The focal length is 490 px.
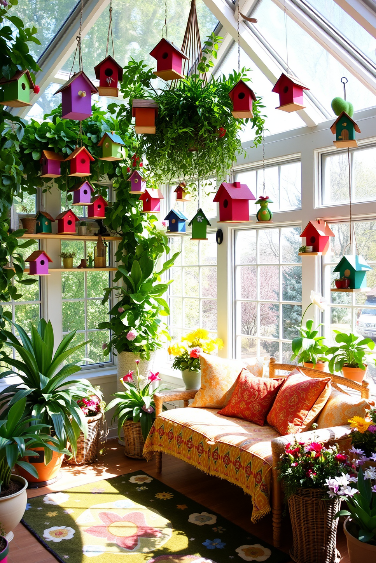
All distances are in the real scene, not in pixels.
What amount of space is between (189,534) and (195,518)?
0.69 ft

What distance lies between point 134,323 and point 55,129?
184 centimetres

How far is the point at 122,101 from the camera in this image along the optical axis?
473 centimetres

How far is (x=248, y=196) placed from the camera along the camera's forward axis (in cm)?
303

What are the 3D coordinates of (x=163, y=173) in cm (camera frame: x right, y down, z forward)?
(-17, -73, 336)

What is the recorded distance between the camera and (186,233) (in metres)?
4.73

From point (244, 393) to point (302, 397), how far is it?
1.86ft

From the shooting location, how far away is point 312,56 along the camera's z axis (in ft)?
11.5

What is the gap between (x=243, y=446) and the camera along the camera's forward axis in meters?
3.01

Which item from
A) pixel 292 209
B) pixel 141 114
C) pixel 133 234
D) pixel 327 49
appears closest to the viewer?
pixel 141 114

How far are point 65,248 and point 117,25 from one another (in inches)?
80.4

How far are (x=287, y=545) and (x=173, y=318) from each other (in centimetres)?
283

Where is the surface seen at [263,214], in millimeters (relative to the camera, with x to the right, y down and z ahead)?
(554, -493, 3617)

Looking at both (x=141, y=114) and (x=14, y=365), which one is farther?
(x=14, y=365)

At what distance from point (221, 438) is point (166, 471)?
1042mm

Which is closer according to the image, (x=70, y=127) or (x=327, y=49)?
(x=327, y=49)

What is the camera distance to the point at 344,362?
334 centimetres

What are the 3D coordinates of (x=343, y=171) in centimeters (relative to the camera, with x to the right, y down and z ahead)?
(112, -79, 357)

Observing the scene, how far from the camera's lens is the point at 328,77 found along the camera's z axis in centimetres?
349

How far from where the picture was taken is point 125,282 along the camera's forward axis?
4.85 m

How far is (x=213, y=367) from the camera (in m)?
3.92

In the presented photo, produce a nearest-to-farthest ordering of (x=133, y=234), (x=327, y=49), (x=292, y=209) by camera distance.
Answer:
1. (x=327, y=49)
2. (x=292, y=209)
3. (x=133, y=234)

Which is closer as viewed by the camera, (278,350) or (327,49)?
(327,49)
